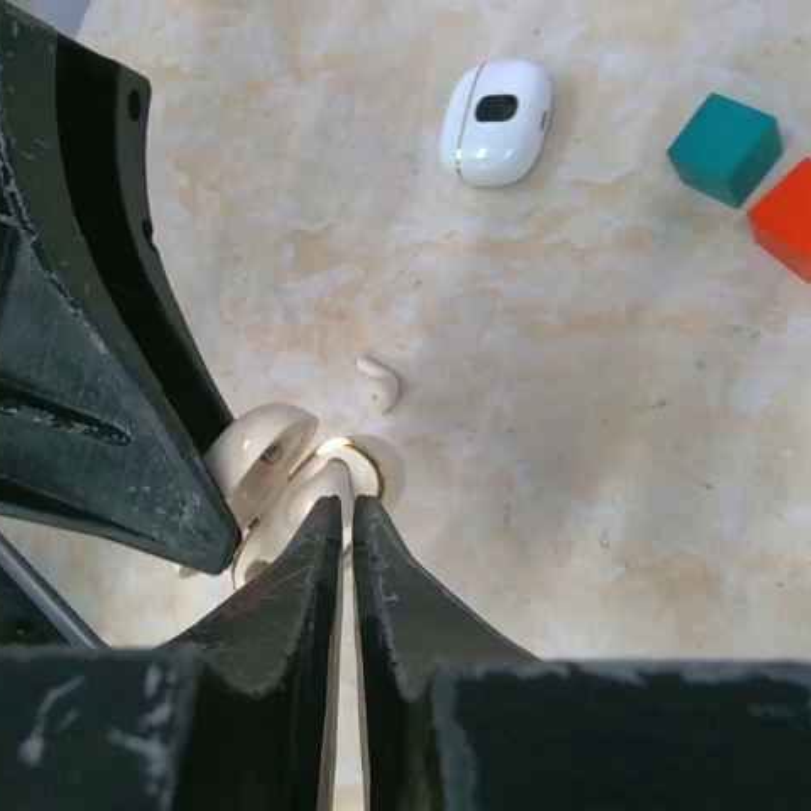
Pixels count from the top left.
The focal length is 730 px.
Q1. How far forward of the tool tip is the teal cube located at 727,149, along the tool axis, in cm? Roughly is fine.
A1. About 14 cm along the axis.

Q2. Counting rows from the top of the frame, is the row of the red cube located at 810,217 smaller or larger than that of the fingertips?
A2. The row number is smaller for the red cube located at 810,217.

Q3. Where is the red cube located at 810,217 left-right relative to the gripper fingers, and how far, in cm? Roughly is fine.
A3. Roughly 14 cm right.

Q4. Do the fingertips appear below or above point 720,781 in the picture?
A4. In the picture, the fingertips are above point 720,781.

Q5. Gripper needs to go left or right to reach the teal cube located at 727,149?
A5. My answer: right.

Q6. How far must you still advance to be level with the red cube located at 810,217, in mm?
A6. Estimated 111 mm.

